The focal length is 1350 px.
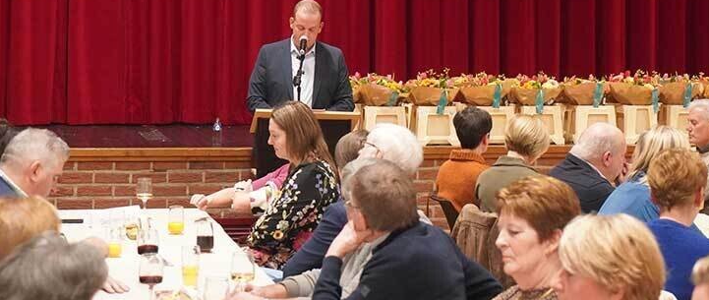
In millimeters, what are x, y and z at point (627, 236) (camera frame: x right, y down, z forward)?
(592, 187, 2911)

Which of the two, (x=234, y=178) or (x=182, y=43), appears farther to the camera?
(x=182, y=43)

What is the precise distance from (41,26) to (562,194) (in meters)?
8.58

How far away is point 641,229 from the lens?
2928 millimetres

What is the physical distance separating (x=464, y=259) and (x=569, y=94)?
594cm

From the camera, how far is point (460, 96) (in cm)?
967

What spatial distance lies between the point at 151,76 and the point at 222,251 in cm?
668

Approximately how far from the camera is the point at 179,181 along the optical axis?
29.3 feet

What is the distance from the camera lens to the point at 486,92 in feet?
31.2

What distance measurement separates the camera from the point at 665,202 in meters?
4.40

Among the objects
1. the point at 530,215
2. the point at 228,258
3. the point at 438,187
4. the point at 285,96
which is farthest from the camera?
the point at 285,96

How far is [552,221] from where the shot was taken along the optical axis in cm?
348

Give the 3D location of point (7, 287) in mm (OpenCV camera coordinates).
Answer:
(-662, 263, 2575)

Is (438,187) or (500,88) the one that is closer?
(438,187)

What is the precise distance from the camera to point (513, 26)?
12880 mm

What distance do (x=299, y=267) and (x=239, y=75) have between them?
7.15 m

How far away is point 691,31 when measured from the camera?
13451mm

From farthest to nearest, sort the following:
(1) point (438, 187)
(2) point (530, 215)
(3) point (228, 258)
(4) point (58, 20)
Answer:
1. (4) point (58, 20)
2. (1) point (438, 187)
3. (3) point (228, 258)
4. (2) point (530, 215)

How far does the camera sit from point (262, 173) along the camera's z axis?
26.4 feet

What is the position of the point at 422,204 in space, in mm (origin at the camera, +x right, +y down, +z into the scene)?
(475, 378, 9409)

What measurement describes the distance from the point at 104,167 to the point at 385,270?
5.44 m

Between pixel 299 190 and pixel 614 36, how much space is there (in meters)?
7.97
